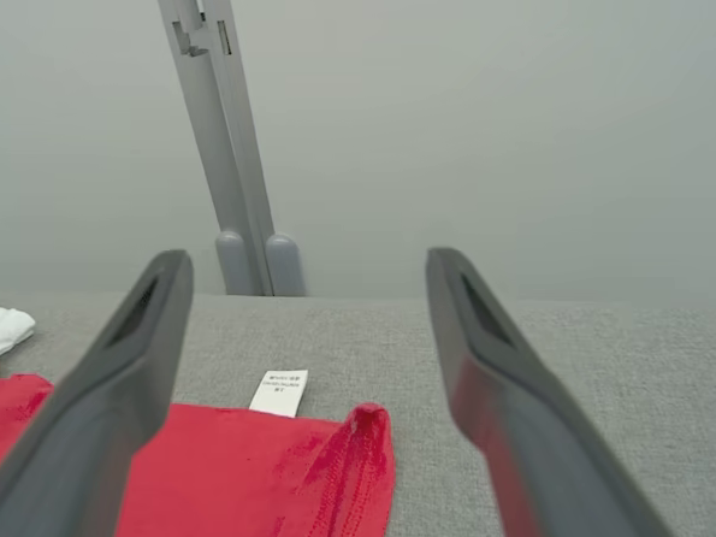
**Question:** Is it the case that the spot at pixel [557, 511] lies farther from the camera than the spot at pixel [690, 364]? (yes/no)
**Answer:** No

**Question:** how far apart the spot at pixel [179, 92] and the spot at pixel [557, 511]
Answer in centimetres. Tell me briefly.
**Answer:** Roughly 65.0 cm.

**Question:** The spot at pixel [443, 487] is how far from the camera? Answer in centimetres. Tell me briefly.
**Answer:** Estimated at 29.9 cm.

**Question:** Identify the one closer to the camera: the spot at pixel [715, 225] or the spot at pixel [313, 378]. Answer in a sentence.
**Answer:** Pretty sure it's the spot at pixel [313, 378].

**Question:** Check if the spot at pixel [179, 92] is closer to camera than the spot at pixel [552, 488]. (yes/no)
**Answer:** No

